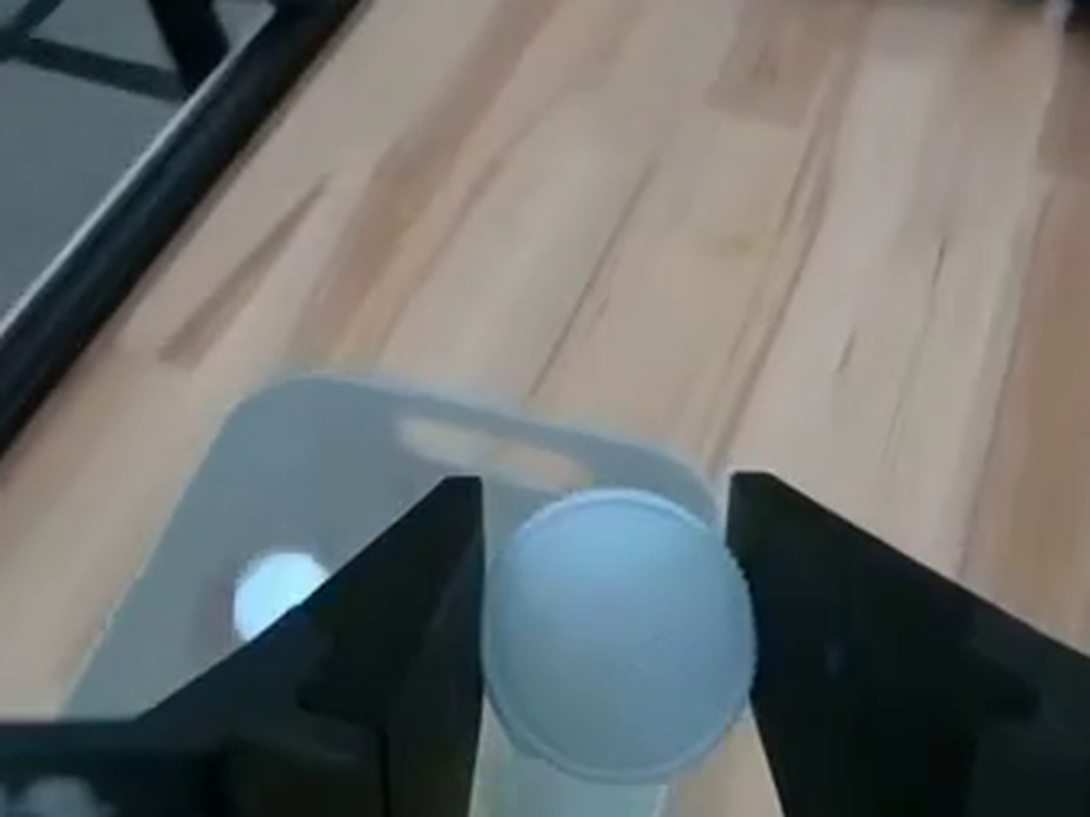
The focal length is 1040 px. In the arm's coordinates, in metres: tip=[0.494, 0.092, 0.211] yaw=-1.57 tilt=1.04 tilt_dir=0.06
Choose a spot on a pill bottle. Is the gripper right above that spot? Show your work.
Pill bottle: at (612, 632)
Spot straight below the gripper: (621, 528)
Error right in the picture ≈ -0.002 m
Error up in the picture ≈ -0.016 m
Picture right, in the arm's axes = (cos(yaw), sin(yaw)) = (cos(-1.57), sin(-1.57)) = (0.001, -1.000)
Picture up, in the arm's axes = (-sin(yaw), cos(yaw)) = (1.000, 0.001)
Move = error right × picture right + error up × picture up = -0.002 × (0.001, -1.000) + (-0.016) × (1.000, 0.001) = (-0.016, 0.002) m
New position = tip + move = (0.494, 0.092) + (-0.016, 0.002) = (0.478, 0.094) m
Length of the move = √((-0.016)² + 0.002²) = 0.016 m
Lined up (within 0.02 m)? 0.016 < 0.02, so yes
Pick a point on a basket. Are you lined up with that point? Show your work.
Basket: at (332, 471)
Spot straight below the gripper: (621, 528)
Error right in the picture ≈ -0.091 m
Error up in the picture ≈ 0.124 m
Picture right, in the arm's axes = (cos(yaw), sin(yaw)) = (cos(-1.57), sin(-1.57)) = (0.001, -1.000)
Picture up, in the arm's axes = (-sin(yaw), cos(yaw)) = (1.000, 0.001)
Move = error right × picture right + error up × picture up = -0.091 × (0.001, -1.000) + 0.124 × (1.000, 0.001) = (0.124, 0.091) m
New position = tip + move = (0.494, 0.092) + (0.124, 0.091) = (0.618, 0.183) m
Length of the move = √(0.124² + 0.091²) = 0.154 m
Lined up (within 0.02 m)? 0.154 ≥ 0.02, so no
